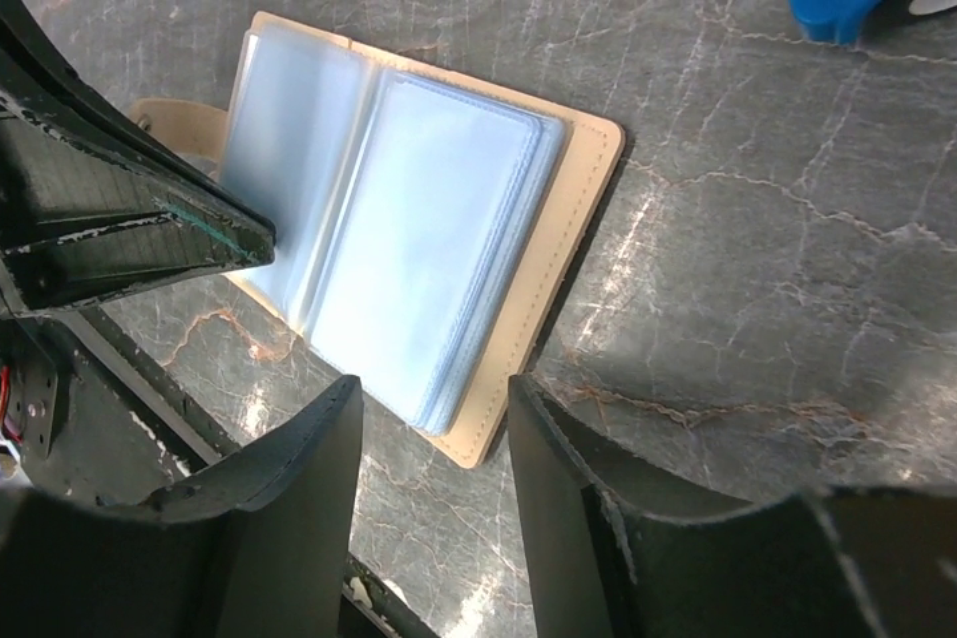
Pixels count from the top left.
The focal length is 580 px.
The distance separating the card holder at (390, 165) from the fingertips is 0.07 m.
